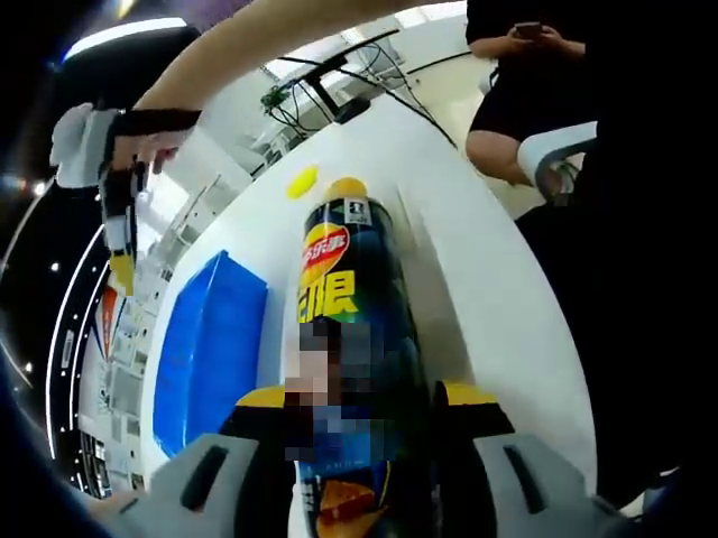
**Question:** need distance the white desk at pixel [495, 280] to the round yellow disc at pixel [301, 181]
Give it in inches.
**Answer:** Estimated: 14.5 inches.

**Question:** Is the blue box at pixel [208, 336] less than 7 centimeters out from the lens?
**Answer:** no

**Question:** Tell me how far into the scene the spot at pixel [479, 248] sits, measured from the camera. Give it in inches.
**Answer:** It's roughly 6.1 inches from the lens.

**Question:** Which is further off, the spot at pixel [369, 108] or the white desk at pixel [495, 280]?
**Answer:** The spot at pixel [369, 108] is further away.

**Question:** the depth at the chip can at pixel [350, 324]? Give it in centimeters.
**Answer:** 9.8 centimeters from the camera.

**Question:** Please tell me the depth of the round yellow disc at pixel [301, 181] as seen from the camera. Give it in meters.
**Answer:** Roughly 0.393 meters from the viewpoint.

